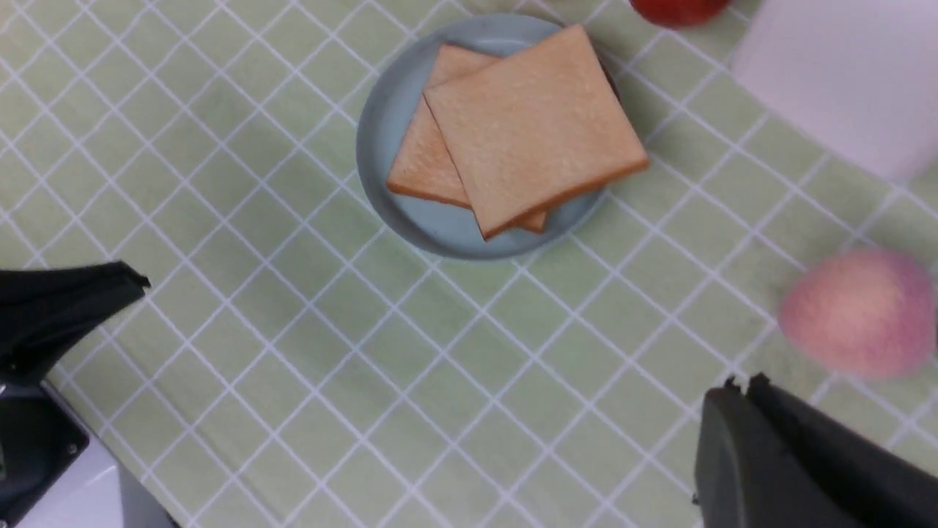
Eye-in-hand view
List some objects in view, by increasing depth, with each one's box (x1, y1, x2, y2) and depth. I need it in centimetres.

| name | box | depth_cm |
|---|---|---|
| white box | [731, 0, 938, 182] | 33.5 |
| pink fruit | [779, 249, 937, 379] | 34.6 |
| bread slice | [424, 26, 649, 239] | 43.6 |
| bread slice | [386, 44, 547, 233] | 46.2 |
| gray plate | [356, 14, 601, 260] | 46.9 |

